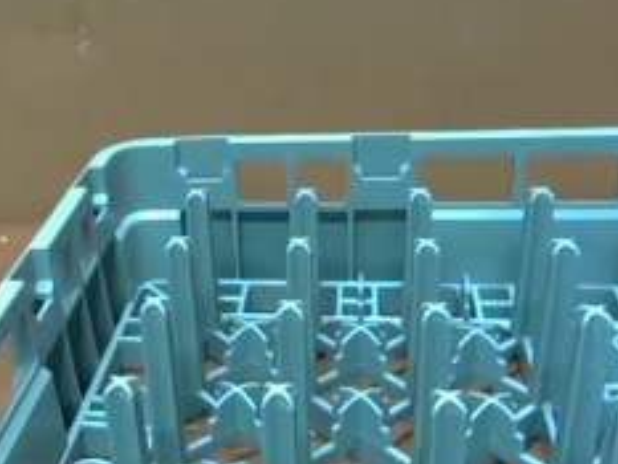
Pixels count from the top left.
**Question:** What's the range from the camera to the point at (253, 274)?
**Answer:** 49.2 cm

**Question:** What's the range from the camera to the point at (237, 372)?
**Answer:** 42.0 cm

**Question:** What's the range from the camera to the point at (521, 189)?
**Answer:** 46.3 cm

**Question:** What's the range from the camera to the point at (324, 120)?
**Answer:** 60.6 cm

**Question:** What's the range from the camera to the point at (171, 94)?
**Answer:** 59.2 cm

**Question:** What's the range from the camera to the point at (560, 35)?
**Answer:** 58.8 cm

